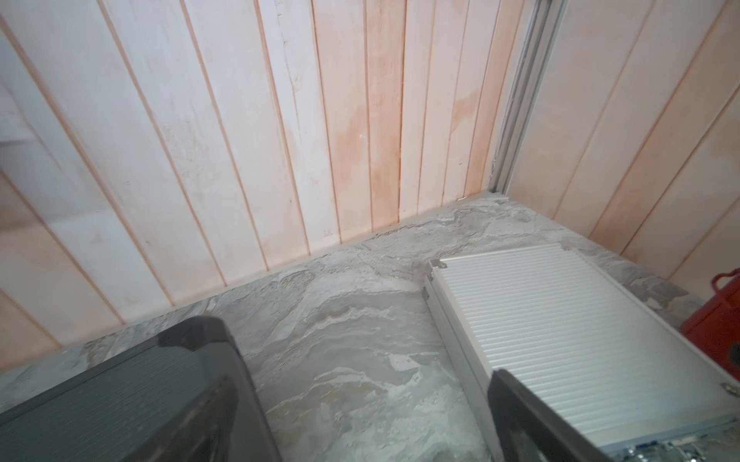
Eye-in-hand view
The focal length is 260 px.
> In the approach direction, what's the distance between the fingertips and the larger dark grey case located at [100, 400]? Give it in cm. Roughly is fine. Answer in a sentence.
The forward distance from the fingertips along the gripper's pointing direction to the larger dark grey case located at [100, 400] is 5 centimeters.
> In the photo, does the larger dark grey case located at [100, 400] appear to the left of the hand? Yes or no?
yes
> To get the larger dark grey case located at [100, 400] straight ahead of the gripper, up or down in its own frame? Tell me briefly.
It's down in the gripper's frame.
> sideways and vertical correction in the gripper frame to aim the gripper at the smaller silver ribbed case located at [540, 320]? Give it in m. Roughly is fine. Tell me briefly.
Go 0.18 meters to the right and 0.10 meters down.
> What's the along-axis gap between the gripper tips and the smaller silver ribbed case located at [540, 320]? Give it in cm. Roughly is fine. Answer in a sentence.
In the gripper's forward direction, the gap from the tips to the smaller silver ribbed case located at [540, 320] measures 14 centimeters.
